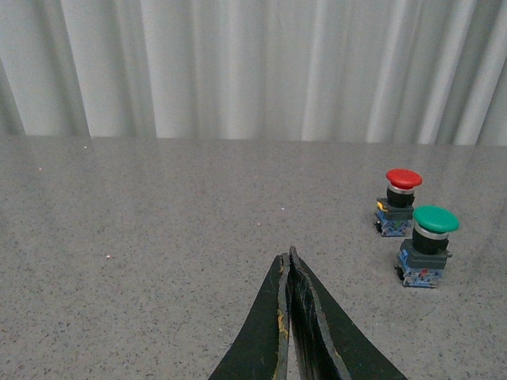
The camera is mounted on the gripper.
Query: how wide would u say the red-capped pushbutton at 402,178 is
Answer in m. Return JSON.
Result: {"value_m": 0.035}
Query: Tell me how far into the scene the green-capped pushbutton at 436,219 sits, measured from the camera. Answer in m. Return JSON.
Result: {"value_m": 0.274}
